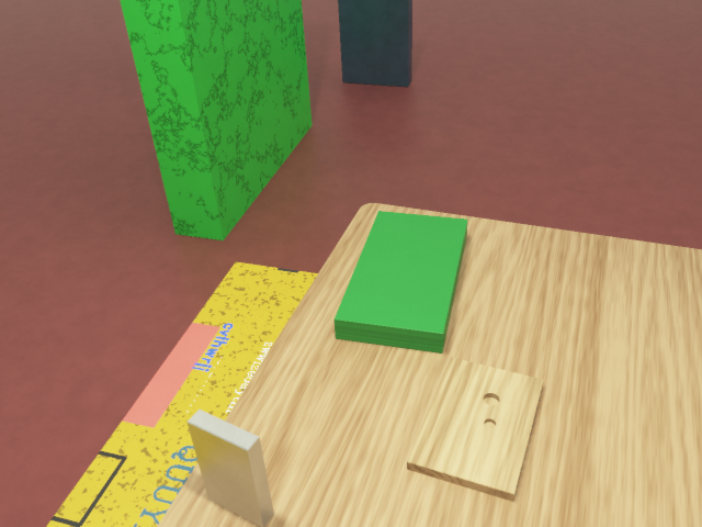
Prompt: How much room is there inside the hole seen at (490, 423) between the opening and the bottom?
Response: 0.4 cm

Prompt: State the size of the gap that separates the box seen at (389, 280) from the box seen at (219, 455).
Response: 18.4 cm

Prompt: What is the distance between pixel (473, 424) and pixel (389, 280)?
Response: 18.3 cm

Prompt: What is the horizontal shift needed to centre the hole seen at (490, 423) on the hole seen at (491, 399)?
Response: 2.7 cm

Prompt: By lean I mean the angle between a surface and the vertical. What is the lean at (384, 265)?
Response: 90°

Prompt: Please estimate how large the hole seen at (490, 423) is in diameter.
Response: 1.0 cm

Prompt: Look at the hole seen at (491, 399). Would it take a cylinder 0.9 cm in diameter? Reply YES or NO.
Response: YES

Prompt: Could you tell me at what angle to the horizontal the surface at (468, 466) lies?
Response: 0°

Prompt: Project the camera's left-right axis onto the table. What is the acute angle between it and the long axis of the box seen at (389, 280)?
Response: 76°

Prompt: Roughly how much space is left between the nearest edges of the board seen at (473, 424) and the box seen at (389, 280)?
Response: 1.4 cm

